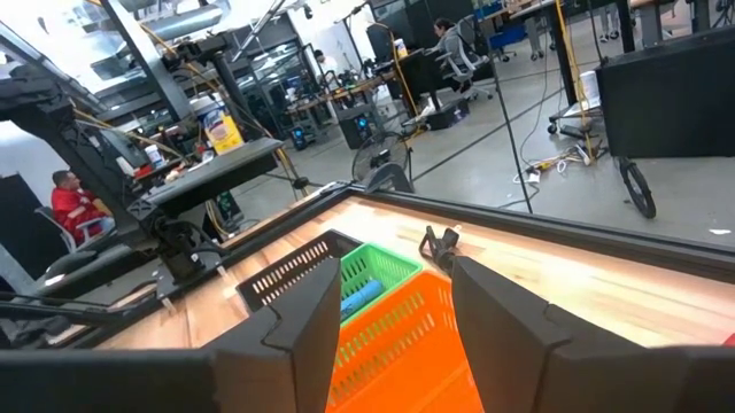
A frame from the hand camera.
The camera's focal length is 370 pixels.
Along the gripper's own axes, the orange bin near x=402, y=372 is offset from the fingertips by 2.2 centimeters right, 18.6 centimeters down and 15.1 centimeters forward.
